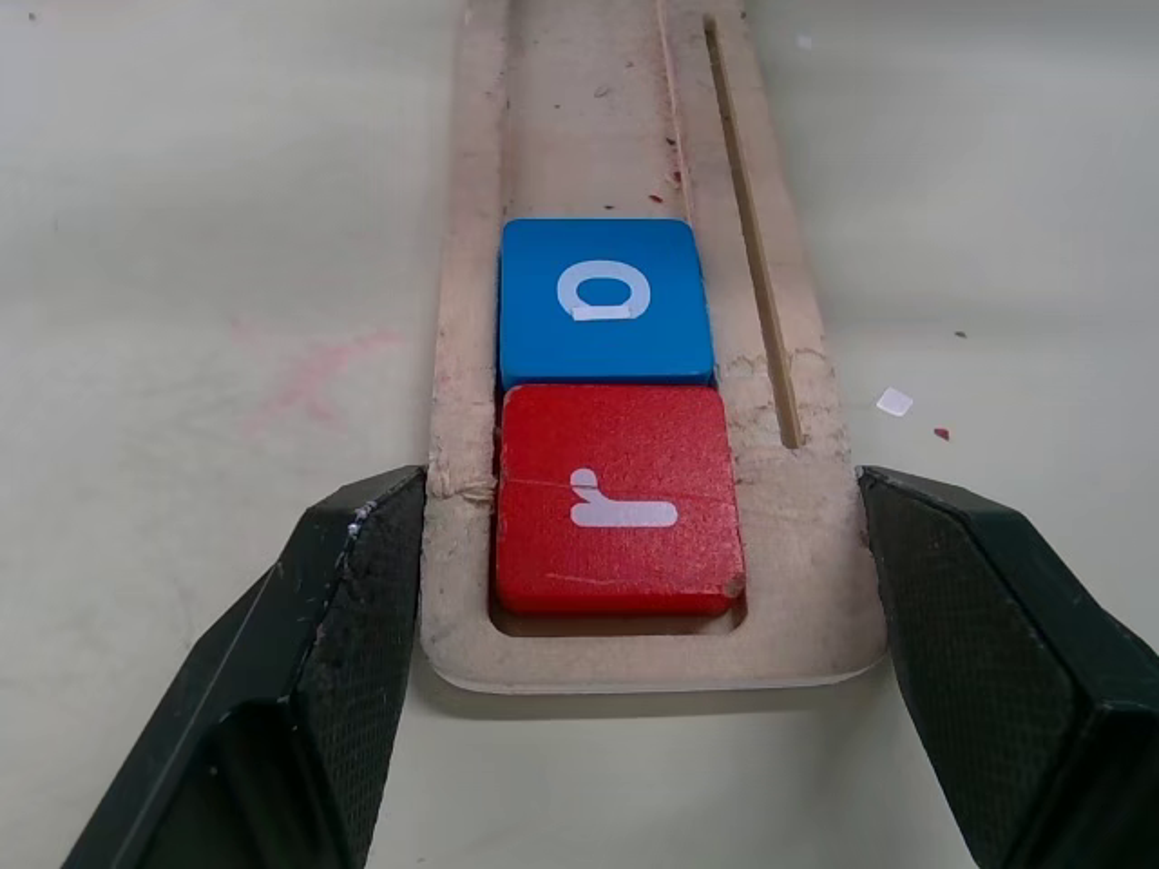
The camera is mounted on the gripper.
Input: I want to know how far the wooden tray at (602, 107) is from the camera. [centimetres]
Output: 14.1 centimetres
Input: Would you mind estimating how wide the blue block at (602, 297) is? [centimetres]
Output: 3.1 centimetres
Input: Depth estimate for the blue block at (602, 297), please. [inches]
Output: 4.3 inches
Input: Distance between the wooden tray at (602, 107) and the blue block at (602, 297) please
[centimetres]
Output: 5.4 centimetres
